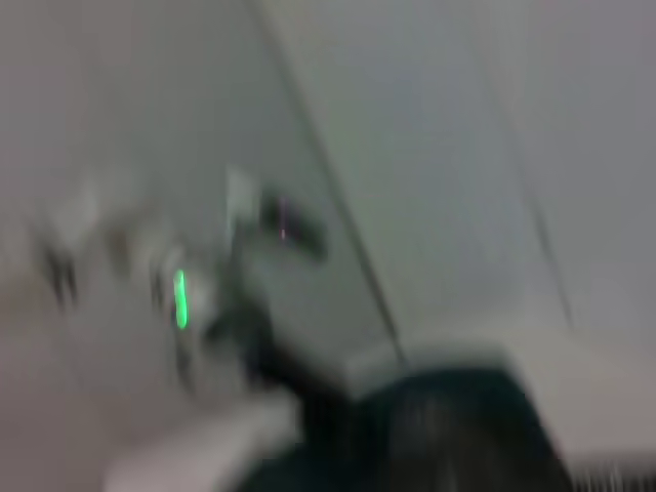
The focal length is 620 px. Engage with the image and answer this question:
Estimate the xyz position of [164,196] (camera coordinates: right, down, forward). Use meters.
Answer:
(-0.338, -0.102, 1.235)

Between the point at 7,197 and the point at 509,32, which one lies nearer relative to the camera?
the point at 509,32

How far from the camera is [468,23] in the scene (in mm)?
550

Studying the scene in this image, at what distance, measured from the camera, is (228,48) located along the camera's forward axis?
45.91 inches

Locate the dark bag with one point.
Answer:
(451,432)

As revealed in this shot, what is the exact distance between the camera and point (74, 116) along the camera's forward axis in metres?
1.21

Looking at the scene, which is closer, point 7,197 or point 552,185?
point 552,185

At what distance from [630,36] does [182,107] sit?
922mm

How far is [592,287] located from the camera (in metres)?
0.59

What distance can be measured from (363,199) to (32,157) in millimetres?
678

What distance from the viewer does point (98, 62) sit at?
1191 mm

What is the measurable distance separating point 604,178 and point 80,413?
4.053 ft

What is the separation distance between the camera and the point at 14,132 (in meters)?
1.22

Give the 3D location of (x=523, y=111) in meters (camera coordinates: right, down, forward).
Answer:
(0.164, -0.119, 0.544)

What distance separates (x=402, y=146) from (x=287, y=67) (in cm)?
34.2

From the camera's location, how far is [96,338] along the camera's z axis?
4.381ft

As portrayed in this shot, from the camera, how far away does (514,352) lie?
31.61 inches
